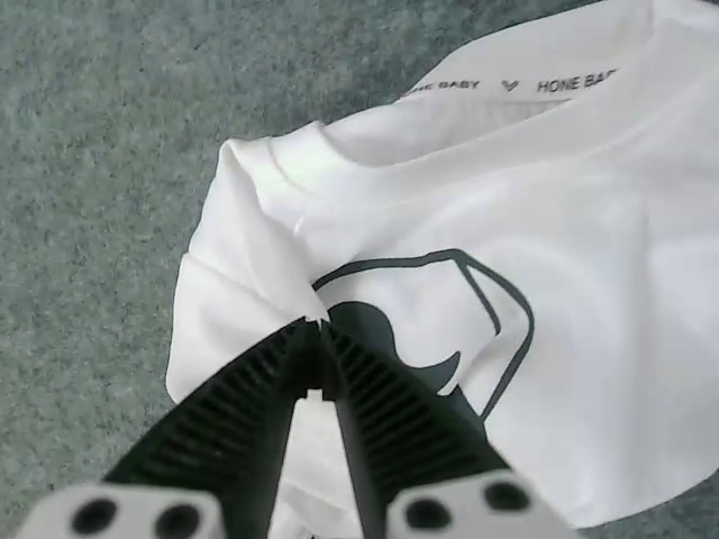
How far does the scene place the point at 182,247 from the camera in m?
0.23

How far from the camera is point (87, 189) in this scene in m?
0.24

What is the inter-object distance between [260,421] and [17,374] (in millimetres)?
259

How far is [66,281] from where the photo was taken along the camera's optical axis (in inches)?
10.16

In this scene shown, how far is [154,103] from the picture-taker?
8.56 inches

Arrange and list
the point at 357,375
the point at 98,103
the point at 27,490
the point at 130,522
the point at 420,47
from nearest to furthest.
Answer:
the point at 130,522, the point at 357,375, the point at 420,47, the point at 98,103, the point at 27,490

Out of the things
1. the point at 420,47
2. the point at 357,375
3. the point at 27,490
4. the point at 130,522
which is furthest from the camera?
the point at 27,490

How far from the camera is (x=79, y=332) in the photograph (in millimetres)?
264

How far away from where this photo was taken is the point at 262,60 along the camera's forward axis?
198 millimetres

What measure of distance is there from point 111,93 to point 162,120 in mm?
27

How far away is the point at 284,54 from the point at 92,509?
0.549 feet

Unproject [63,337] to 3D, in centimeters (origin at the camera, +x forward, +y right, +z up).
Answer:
(26.8, -15.1, -3.9)

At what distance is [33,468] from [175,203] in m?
0.20

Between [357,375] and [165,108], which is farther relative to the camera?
[165,108]

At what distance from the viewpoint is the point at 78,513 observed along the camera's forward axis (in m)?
0.07

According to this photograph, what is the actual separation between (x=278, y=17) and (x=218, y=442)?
0.527 feet

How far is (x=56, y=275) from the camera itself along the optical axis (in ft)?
0.85

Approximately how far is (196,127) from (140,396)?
0.14 metres

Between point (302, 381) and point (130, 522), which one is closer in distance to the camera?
point (130, 522)

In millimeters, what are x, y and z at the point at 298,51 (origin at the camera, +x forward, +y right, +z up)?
(193, -21, 80)

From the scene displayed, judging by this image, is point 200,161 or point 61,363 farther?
point 61,363

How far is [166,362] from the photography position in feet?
0.82

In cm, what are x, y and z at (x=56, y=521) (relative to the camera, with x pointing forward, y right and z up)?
(7.1, -4.2, -3.6)
